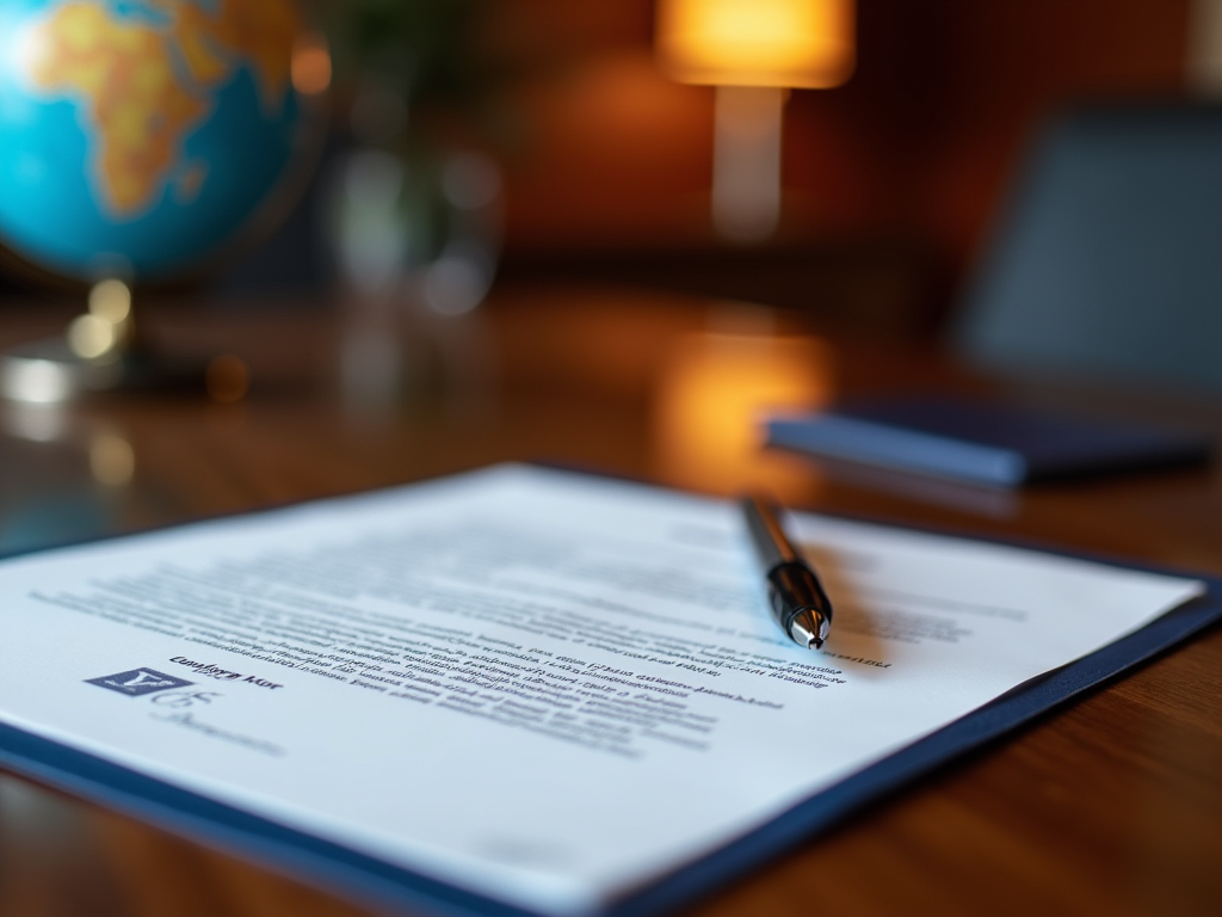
The range from the camera to the navy blue folder near column 983, row 439 is 36.1 inches.
The depth offset of the spot at column 75, row 164 relative to the pen near column 788, row 578 is 13.0 inches.
Of the spot at column 135, row 253 and the spot at column 85, row 774, the one nearer the lens is the spot at column 85, row 774.
Going straight from the spot at column 85, row 774 to the navy blue folder near column 983, row 439 covers 19.3 inches.
Measured from the camera, the spot at column 966, row 764 is 22.4 inches away.
Straight-line distance, the pen near column 788, row 578 to the spot at column 135, row 253: 19.8 inches.
